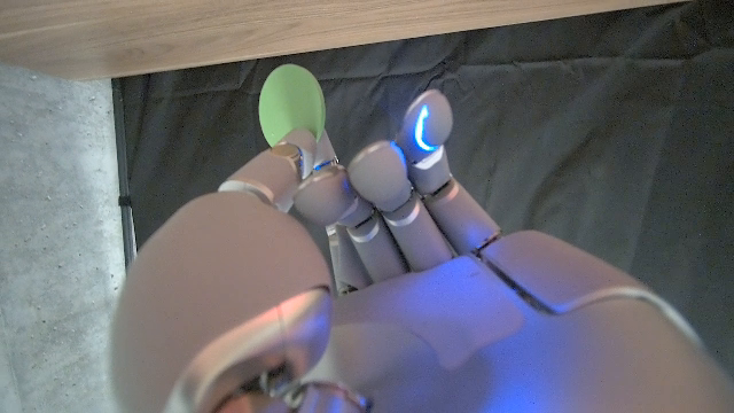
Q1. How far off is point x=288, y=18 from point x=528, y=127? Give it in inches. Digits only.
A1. 18.1

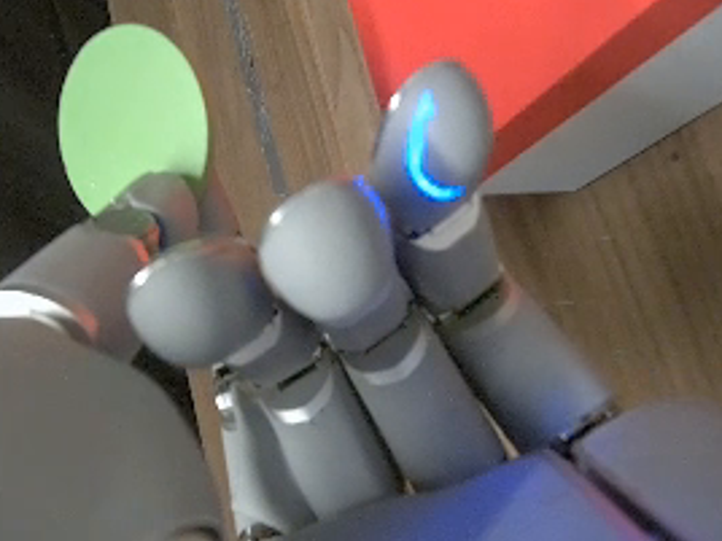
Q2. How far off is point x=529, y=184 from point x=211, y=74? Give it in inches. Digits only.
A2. 13.9

